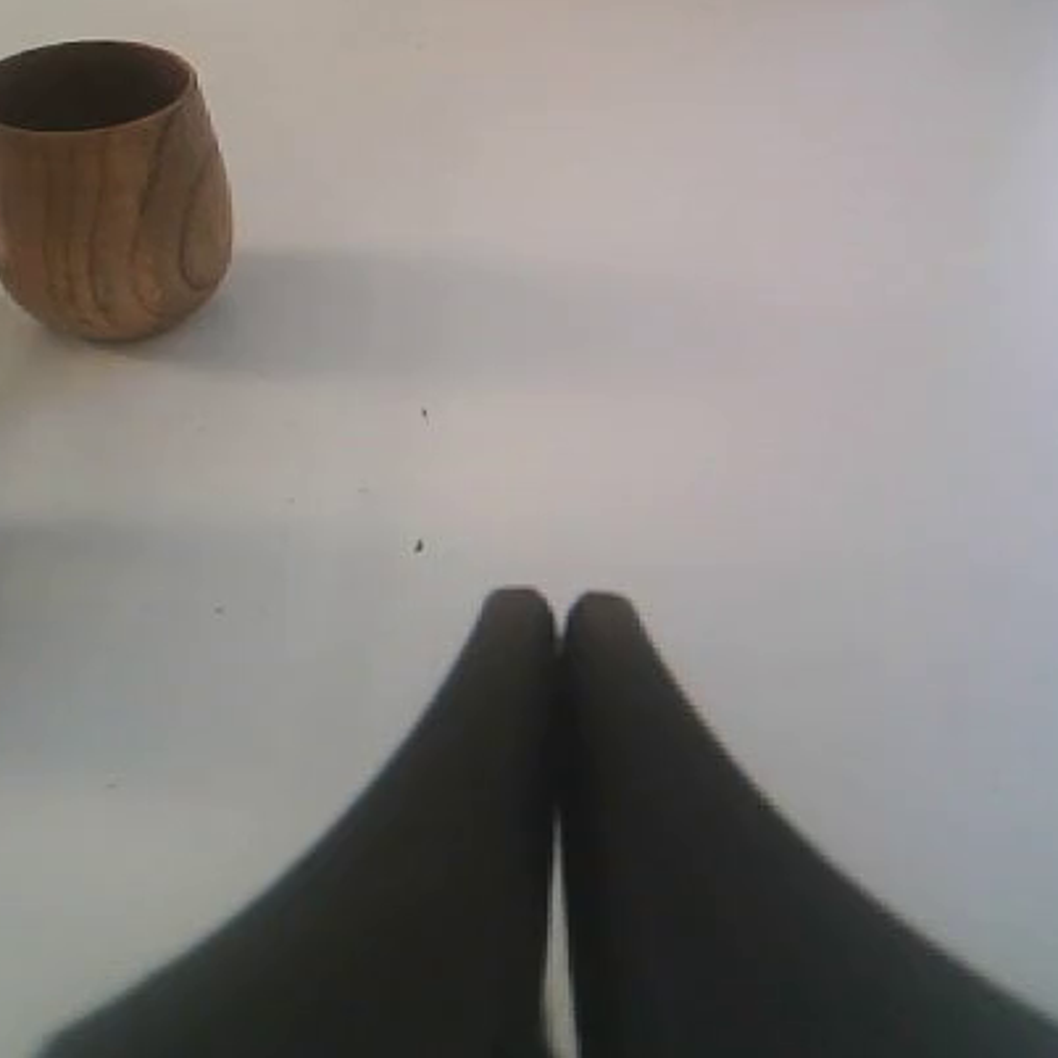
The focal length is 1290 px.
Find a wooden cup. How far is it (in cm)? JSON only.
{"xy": [93, 153], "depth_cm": 38.0}
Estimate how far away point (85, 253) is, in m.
0.40
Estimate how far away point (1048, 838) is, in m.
0.29
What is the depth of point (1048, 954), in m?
0.27
